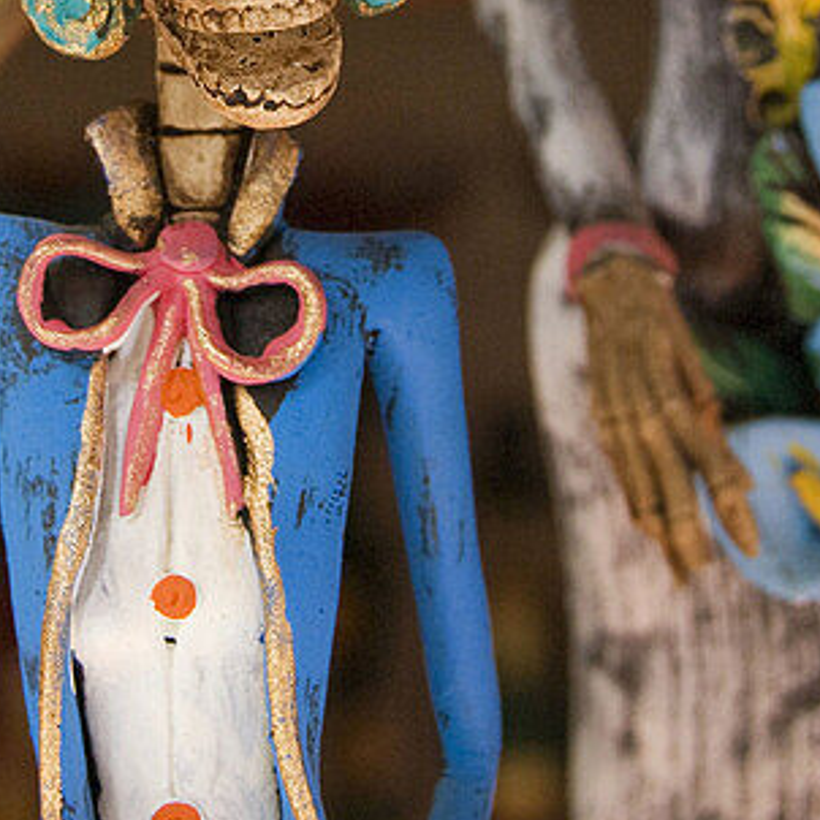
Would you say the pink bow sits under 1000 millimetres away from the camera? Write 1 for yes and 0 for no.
1
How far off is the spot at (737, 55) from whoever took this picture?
About 627 millimetres.
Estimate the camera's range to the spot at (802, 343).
I'd say 623 millimetres.
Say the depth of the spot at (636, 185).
627 millimetres or so.
